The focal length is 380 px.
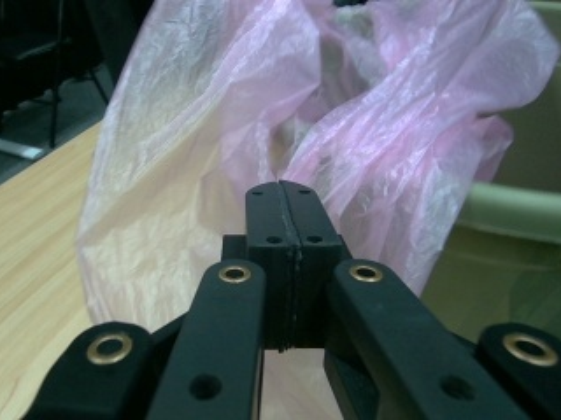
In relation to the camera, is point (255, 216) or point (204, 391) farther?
point (255, 216)

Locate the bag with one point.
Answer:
(242,132)

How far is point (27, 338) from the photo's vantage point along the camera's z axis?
28.8cm

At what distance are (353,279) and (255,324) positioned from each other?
0.02 metres

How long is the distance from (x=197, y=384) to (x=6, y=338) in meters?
0.33

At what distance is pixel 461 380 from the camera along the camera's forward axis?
0.05 m

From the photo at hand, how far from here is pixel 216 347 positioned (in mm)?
55

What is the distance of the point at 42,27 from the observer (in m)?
2.05

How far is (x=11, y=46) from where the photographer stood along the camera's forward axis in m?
1.70

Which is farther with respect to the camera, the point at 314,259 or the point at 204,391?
the point at 314,259

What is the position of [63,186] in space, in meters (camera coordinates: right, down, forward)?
(-0.268, -0.029, 0.448)

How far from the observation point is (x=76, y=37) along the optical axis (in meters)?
1.84

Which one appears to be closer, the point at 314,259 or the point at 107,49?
the point at 314,259

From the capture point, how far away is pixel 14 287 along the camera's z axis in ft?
1.07

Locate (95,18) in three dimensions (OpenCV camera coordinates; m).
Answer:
(-0.688, -0.716, 1.355)

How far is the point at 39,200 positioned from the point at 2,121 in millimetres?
2073

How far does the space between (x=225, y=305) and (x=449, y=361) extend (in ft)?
0.11

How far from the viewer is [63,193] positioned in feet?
1.43
